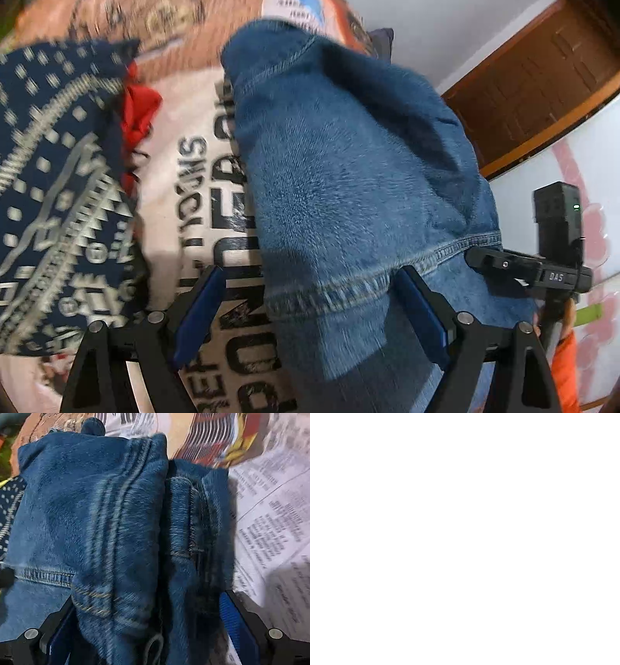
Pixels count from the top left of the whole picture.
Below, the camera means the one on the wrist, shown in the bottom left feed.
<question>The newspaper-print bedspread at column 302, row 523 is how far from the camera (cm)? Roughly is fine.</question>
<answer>11 cm.</answer>
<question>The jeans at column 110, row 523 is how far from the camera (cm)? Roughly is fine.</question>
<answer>9 cm.</answer>
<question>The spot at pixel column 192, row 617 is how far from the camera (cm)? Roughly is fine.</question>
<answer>10 cm.</answer>
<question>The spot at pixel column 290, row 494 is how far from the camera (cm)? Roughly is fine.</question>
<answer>12 cm.</answer>
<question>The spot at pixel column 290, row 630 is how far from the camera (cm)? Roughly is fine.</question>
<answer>9 cm.</answer>
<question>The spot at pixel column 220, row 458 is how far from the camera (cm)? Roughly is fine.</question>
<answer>17 cm.</answer>
